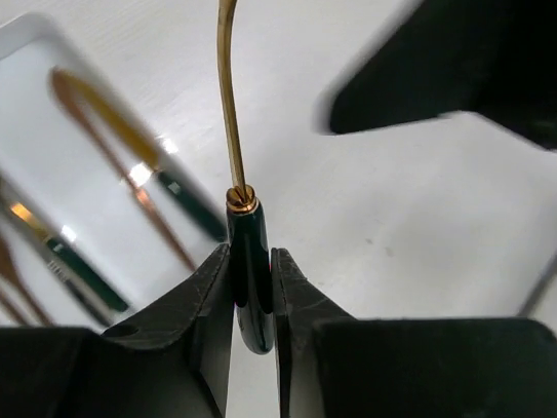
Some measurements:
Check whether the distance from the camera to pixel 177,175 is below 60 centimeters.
yes
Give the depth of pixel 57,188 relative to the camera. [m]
0.319 meters
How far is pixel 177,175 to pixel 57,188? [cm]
9.7 centimeters
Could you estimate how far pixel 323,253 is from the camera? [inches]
16.0 inches
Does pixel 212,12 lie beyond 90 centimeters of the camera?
no
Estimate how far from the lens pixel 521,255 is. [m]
0.505 meters
